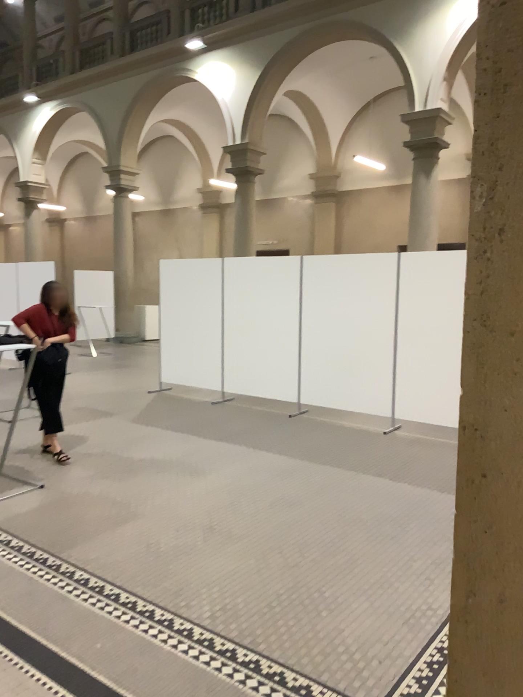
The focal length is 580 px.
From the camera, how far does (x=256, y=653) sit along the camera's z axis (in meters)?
2.44

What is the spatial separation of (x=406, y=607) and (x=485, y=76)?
268 cm

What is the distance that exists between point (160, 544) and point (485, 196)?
3.20 m

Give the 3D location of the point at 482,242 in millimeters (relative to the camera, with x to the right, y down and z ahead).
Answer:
(272, -121, 712)

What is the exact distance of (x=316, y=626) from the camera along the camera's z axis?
2650 millimetres

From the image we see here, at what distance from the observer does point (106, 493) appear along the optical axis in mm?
4301

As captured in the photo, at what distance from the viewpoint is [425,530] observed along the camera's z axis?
369cm

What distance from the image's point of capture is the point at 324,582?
3047mm

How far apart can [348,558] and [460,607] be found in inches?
108

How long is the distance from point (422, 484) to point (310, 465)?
3.08ft

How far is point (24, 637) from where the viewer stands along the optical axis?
8.28 ft

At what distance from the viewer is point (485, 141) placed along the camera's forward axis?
692 millimetres

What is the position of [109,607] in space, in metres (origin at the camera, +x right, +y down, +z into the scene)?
(-0.73, 1.28, 2.79)

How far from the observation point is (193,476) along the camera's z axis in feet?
15.2

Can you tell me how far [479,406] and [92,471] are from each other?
14.7ft

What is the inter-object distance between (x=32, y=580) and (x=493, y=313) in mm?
3047

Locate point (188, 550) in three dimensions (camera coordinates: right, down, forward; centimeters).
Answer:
(-42, 122, 339)

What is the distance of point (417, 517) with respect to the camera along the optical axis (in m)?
3.90
